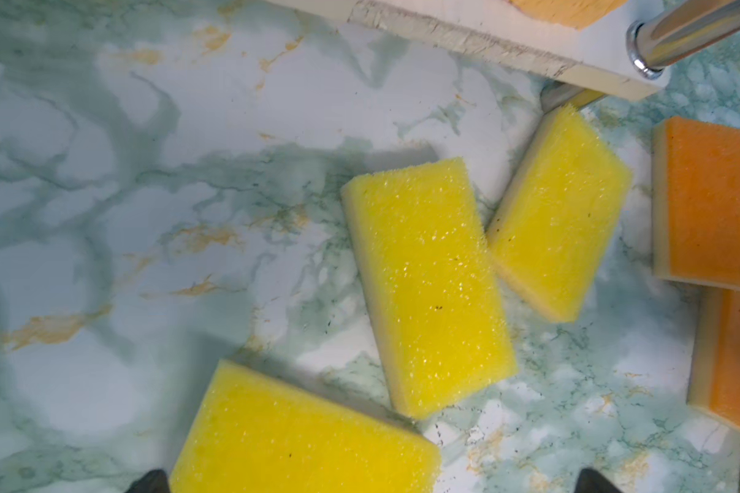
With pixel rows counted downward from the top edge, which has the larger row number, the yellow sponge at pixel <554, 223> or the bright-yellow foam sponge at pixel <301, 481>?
The bright-yellow foam sponge.
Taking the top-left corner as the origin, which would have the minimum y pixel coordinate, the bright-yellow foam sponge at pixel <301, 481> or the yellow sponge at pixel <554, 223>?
The yellow sponge.
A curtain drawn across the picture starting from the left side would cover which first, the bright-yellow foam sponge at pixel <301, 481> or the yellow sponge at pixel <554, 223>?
The bright-yellow foam sponge.
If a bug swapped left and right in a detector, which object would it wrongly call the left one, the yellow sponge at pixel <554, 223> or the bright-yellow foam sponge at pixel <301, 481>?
The yellow sponge.
